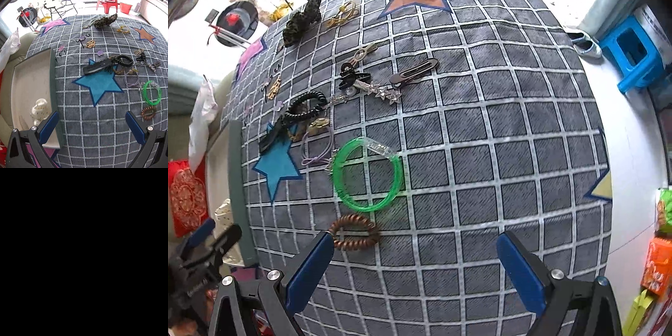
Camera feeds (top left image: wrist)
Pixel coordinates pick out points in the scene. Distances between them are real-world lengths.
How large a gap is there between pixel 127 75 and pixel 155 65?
133mm

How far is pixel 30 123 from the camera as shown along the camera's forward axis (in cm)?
19.5

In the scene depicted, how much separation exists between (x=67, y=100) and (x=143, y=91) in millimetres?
214

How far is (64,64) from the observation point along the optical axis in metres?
0.235

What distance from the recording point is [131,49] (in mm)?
228

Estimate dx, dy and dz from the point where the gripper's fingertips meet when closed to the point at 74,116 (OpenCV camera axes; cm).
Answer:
(-3.9, 4.0, 6.4)

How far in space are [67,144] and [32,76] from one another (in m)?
0.245

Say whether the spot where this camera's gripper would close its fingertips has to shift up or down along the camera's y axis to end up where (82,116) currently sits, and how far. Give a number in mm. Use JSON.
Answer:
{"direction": "down", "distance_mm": 41}

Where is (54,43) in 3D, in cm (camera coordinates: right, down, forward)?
(-12.1, -15.9, 27.4)

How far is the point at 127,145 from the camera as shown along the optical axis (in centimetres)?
14.8

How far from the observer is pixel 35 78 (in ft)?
0.775

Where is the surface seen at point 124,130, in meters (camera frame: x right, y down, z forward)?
(0.105, 0.123, 0.163)

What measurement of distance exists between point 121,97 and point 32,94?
0.881 ft

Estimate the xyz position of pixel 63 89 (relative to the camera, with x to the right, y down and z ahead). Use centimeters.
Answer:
(-5.8, 1.4, 21.6)

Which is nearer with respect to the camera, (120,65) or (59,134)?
(59,134)

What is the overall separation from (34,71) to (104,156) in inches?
13.79

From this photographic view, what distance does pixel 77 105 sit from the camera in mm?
199

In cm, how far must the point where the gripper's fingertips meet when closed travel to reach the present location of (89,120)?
7.6

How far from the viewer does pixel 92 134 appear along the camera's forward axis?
0.173m

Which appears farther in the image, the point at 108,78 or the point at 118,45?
the point at 118,45

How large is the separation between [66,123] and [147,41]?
447 millimetres

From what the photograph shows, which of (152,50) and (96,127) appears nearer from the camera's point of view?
(96,127)

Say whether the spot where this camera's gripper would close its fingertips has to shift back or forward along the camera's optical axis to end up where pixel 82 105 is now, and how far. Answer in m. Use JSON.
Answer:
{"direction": "forward", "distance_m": 0.070}

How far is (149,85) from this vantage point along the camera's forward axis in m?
0.186

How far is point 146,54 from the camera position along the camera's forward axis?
0.214 m
